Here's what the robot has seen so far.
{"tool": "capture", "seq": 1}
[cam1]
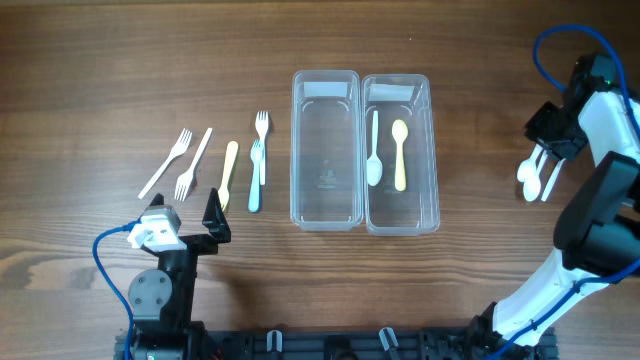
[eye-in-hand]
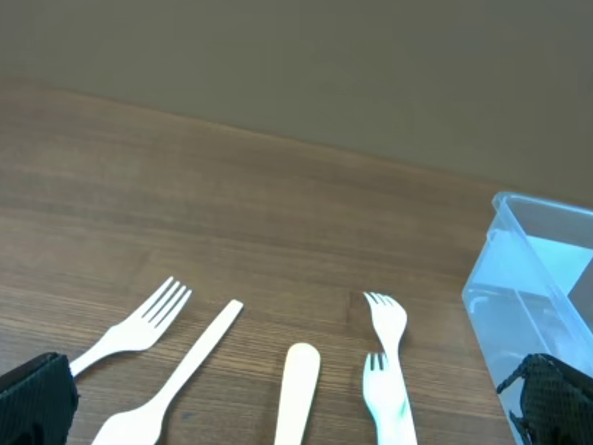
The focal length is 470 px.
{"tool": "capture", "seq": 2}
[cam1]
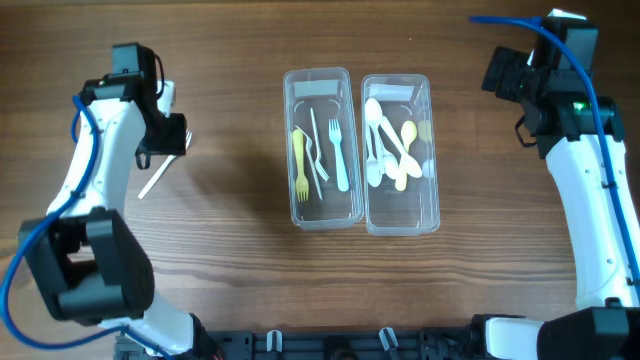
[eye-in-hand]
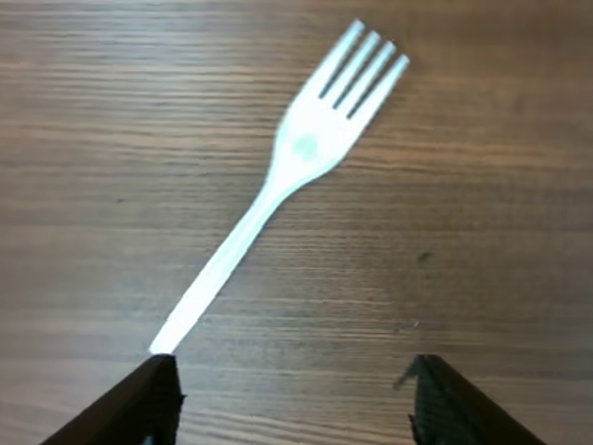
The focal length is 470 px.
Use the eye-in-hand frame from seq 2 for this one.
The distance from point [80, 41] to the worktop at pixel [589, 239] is 0.209 meters.
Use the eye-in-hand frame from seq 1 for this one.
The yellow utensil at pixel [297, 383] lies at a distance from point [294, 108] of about 0.376 meters.
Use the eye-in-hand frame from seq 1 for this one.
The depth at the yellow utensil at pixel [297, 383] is 0.299 meters.
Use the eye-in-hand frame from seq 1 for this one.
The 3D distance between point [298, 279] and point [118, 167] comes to 0.215 meters.
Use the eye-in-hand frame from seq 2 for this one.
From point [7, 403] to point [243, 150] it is 0.187 meters.
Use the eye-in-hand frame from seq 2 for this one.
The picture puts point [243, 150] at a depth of 0.185 meters.
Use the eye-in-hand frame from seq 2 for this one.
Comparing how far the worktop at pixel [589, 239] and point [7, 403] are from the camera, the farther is point [7, 403].
